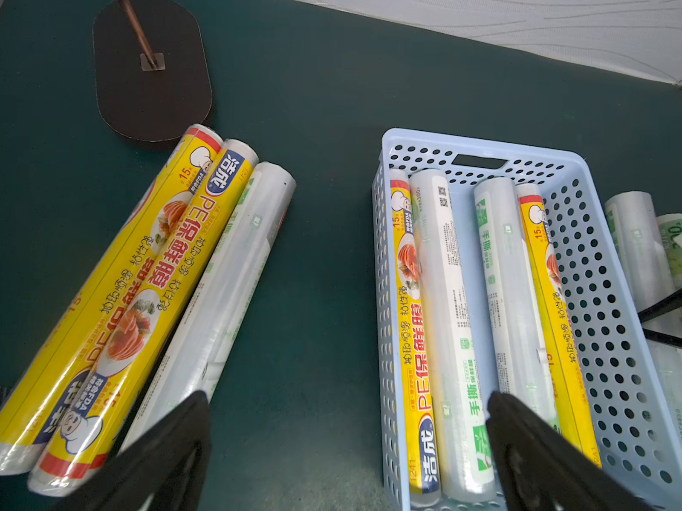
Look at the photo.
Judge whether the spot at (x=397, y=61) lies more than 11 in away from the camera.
Yes
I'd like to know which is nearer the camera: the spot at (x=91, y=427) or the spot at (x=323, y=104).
spot at (x=91, y=427)
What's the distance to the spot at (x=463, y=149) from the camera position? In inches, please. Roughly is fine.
12
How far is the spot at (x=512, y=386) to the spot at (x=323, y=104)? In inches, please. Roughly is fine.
15
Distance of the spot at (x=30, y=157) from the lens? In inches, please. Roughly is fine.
12
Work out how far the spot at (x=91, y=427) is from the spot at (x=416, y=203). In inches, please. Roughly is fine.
13
